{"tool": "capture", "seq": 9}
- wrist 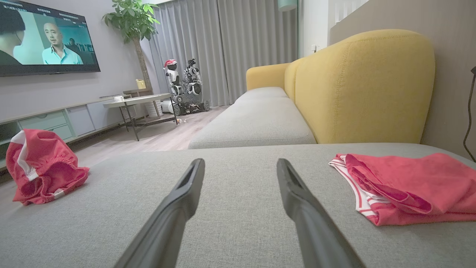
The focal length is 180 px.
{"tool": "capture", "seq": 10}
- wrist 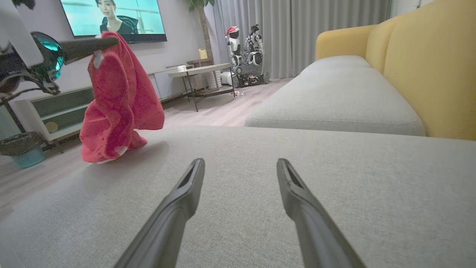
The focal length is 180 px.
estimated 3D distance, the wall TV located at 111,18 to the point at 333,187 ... 2.84 m.
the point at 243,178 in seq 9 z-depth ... 0.38 m.
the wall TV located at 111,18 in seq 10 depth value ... 2.02 m.
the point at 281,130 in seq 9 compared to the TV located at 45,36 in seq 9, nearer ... The point at 281,130 in seq 9.
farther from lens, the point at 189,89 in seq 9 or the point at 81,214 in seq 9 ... The point at 189,89 in seq 9.
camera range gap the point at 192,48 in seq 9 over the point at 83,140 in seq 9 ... 1.21 m.
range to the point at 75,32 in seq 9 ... 2.24 m.
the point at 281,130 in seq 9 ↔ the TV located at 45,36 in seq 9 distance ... 2.84 m.
